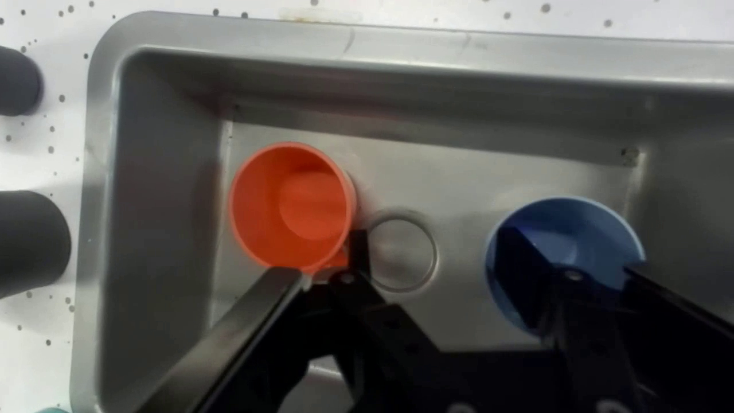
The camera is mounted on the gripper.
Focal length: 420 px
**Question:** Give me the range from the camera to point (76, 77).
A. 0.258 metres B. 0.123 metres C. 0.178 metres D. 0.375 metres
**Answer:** C. 0.178 metres

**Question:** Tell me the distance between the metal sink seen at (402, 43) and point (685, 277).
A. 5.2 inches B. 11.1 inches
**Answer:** A. 5.2 inches

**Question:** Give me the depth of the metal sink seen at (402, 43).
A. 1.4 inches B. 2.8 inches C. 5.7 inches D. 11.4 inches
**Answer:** C. 5.7 inches

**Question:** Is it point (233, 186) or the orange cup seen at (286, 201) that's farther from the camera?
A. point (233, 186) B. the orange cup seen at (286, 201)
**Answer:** B. the orange cup seen at (286, 201)

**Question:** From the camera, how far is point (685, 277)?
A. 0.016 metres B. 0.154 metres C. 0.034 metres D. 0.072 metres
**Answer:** B. 0.154 metres

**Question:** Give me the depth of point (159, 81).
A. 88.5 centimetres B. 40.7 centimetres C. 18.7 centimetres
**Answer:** C. 18.7 centimetres

